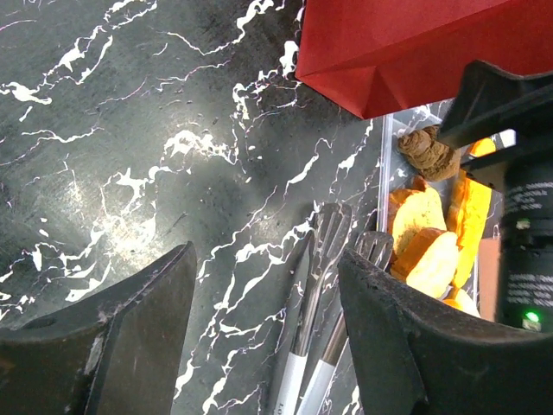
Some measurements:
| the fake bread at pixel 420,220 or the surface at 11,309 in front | The surface at 11,309. |
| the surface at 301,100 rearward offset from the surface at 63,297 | 5.3 inches. |
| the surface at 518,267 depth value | 8.4 inches. |
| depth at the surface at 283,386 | 12.9 inches. |
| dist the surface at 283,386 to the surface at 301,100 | 10.5 inches. |
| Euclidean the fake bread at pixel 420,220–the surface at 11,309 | 16.0 inches. |
